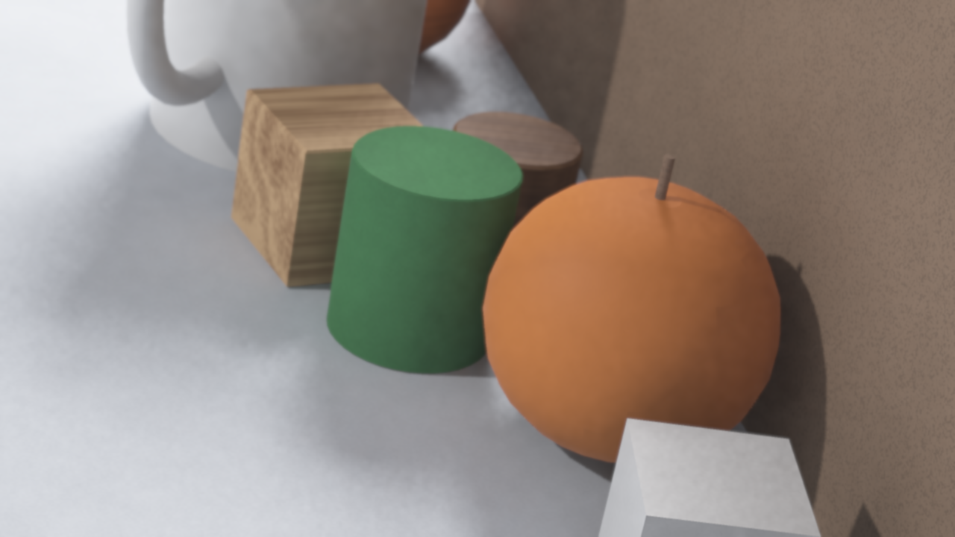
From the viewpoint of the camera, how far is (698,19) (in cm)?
49.6

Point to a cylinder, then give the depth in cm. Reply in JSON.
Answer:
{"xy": [420, 247], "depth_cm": 43.9}

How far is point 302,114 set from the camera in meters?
0.484

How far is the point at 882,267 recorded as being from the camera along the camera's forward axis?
0.396m

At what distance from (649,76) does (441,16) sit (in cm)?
10.5

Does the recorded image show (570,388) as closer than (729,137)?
Yes

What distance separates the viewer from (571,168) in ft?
1.641

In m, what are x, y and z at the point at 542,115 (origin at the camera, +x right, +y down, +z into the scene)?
(0.021, -0.050, 0.614)

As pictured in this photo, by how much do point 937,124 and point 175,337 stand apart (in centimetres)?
18.6

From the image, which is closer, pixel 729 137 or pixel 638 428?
pixel 638 428

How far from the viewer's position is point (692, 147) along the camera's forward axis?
1.628ft

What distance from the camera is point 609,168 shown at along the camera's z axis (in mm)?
556

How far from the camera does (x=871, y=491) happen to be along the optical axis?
39.7cm

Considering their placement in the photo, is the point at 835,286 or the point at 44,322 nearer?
the point at 835,286

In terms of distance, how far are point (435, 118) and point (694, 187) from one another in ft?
0.414

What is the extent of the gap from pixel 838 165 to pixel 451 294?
95mm

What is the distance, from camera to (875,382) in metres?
0.397

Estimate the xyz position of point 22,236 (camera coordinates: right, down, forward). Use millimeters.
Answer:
(-116, -8, 482)
